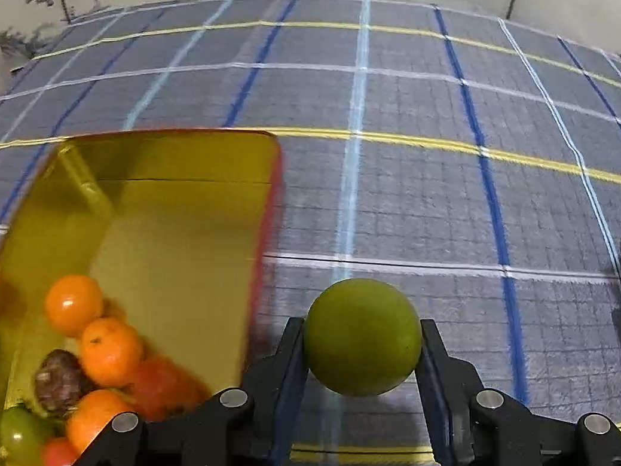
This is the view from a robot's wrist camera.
Need depth of the green round fruit at column 363, row 328 from the camera. Give it in centimetres.
9.6
Need depth of the dark brown fruit at column 60, row 382 from the camera. Give it in centimetres.
13.2
What width must the gripper clear to close on the green round fruit at column 363, row 328, in centimetres?
3.3
